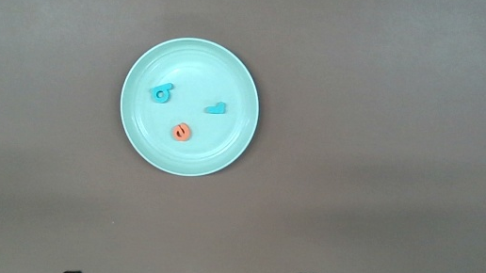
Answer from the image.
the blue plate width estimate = 19.8 cm
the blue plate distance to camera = 53.9 cm
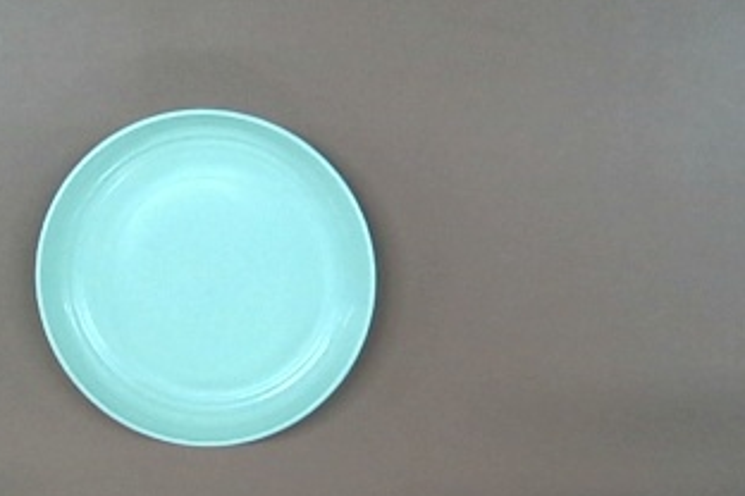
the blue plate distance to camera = 55.8 cm
